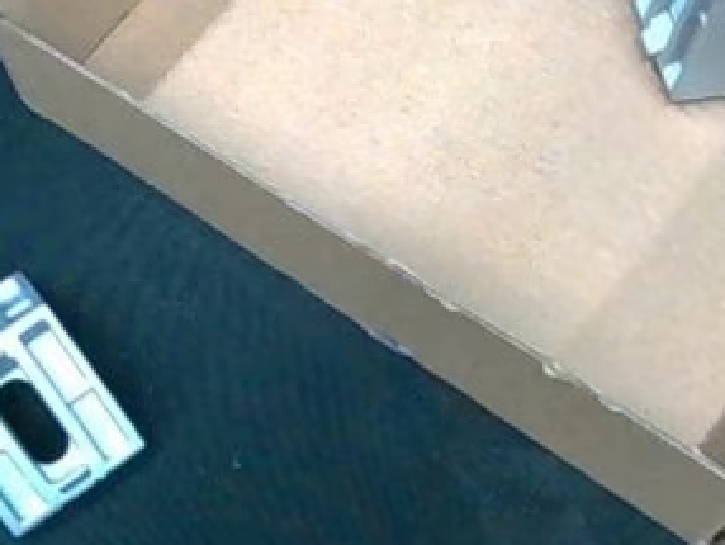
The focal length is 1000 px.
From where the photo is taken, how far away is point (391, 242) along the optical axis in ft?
0.80

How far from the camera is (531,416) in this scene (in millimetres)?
215

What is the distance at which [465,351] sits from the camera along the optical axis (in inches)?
8.27

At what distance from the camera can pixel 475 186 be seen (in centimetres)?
25.1

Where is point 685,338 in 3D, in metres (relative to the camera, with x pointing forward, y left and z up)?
(0.235, -0.072, -0.015)

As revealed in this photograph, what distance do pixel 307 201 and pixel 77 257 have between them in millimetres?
59

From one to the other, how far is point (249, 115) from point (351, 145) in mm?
28

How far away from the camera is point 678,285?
0.790 ft

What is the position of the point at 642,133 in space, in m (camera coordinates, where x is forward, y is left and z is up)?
(0.260, -0.068, 0.034)

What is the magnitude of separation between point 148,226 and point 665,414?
0.419 feet

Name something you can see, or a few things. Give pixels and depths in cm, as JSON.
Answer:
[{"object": "shallow tan cardboard box", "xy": [313, 249], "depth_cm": 21.7}]

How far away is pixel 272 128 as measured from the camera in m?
0.26

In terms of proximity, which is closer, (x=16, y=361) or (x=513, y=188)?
(x=16, y=361)

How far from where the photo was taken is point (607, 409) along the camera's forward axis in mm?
190

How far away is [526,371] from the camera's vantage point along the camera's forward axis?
0.20 metres

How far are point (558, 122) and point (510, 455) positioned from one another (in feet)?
0.29

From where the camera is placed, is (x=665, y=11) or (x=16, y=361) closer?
(x=16, y=361)
